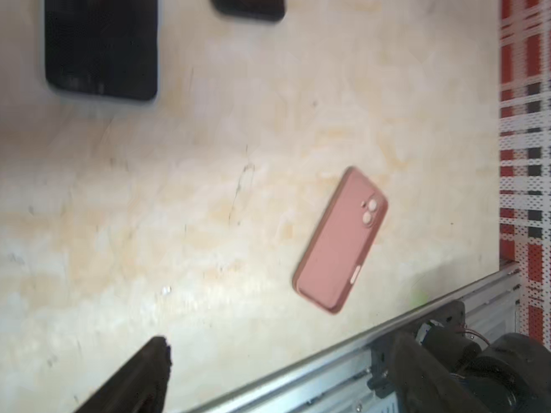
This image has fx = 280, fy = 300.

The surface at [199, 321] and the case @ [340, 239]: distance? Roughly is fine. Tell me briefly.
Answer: I'd say 170 millimeters.
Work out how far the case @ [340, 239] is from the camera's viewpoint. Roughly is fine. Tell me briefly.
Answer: Around 328 millimeters.
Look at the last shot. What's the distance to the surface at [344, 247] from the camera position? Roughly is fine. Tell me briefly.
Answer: I'd estimate 332 millimeters.
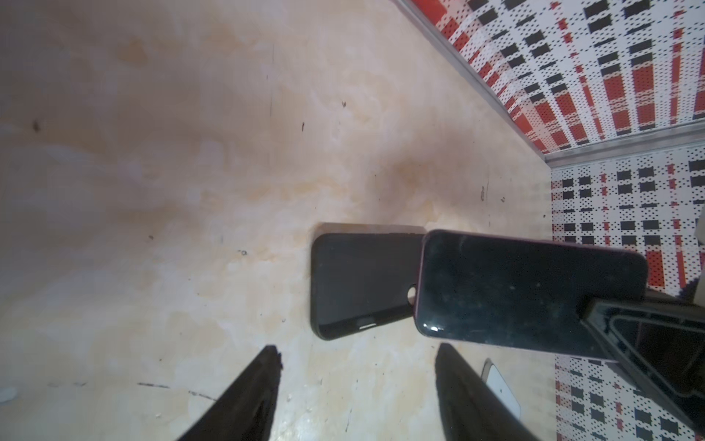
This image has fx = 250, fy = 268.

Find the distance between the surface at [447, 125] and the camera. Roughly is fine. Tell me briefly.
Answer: The depth is 320 millimeters.
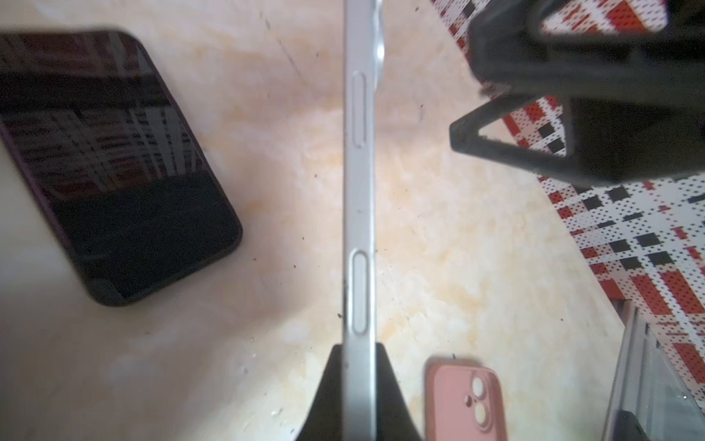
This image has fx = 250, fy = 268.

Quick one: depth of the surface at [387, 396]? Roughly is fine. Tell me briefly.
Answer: Approximately 68 millimeters.
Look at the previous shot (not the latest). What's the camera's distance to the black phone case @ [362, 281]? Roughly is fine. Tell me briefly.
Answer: 212 millimeters, roughly.
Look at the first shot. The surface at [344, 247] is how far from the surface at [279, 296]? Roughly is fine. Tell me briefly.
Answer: roughly 93 millimeters
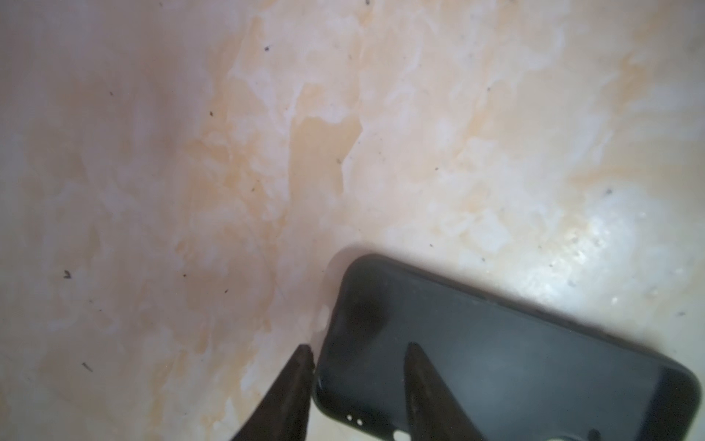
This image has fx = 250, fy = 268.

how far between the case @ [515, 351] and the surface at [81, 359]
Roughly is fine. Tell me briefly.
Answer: ~216 millimeters
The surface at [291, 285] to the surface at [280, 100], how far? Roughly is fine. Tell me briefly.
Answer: I get 76 millimeters.
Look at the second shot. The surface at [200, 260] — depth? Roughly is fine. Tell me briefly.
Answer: Maybe 141 millimeters.
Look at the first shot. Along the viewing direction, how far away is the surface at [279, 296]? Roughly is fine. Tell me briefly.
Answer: Somewhere near 298 millimeters.
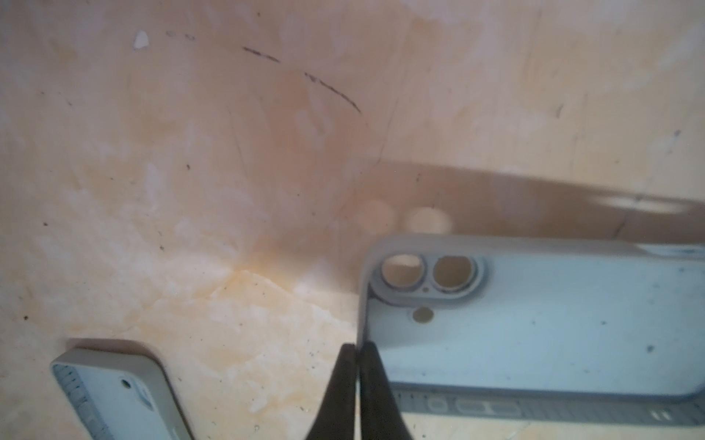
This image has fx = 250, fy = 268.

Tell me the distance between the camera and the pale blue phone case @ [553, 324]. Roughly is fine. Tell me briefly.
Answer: That's 101 millimeters.
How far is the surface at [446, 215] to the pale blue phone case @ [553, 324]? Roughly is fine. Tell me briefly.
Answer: My estimate is 62 millimeters.
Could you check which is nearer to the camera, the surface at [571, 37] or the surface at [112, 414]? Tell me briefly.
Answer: Looks like the surface at [571, 37].
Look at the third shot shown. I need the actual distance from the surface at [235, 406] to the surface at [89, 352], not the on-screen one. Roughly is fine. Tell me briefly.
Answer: ~70 millimeters
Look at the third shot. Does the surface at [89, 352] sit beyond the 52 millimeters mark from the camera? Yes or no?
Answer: yes
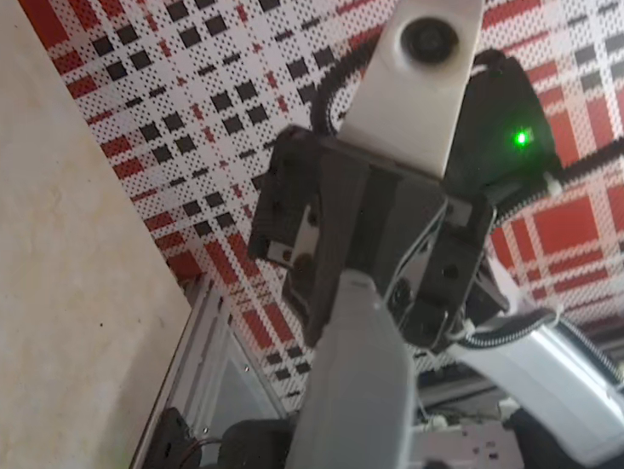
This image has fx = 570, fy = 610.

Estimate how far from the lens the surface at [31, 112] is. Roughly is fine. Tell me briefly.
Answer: The camera is 548 millimeters from the surface at [31, 112].
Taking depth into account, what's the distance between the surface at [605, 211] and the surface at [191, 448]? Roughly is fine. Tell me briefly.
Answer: Looks like 558 millimeters.
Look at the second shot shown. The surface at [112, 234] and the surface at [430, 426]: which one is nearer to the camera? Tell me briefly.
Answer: That would be the surface at [112, 234].
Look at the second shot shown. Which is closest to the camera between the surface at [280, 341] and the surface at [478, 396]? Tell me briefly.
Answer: The surface at [478, 396] is in front.
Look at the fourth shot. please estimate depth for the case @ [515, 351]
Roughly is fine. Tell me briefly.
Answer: It's 105 millimeters away.
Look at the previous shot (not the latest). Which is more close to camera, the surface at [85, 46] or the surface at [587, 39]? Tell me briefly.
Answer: The surface at [587, 39], it seems.
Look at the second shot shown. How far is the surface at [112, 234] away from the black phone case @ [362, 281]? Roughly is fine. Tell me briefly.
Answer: I get 159 millimeters.
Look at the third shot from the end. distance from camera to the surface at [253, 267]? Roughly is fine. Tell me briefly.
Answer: It's roughly 117 millimeters from the lens.
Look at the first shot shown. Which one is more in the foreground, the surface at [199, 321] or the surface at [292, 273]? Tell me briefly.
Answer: Closer: the surface at [199, 321]
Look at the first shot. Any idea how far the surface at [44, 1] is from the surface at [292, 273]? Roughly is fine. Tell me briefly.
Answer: The distance is about 284 millimeters.
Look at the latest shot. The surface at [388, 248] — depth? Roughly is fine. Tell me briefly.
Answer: Its depth is about 210 millimeters.
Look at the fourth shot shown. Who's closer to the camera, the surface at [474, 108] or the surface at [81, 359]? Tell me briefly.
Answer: The nearer one is the surface at [474, 108].
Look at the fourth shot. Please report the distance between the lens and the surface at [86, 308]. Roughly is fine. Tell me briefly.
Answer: It's about 128 millimeters away.
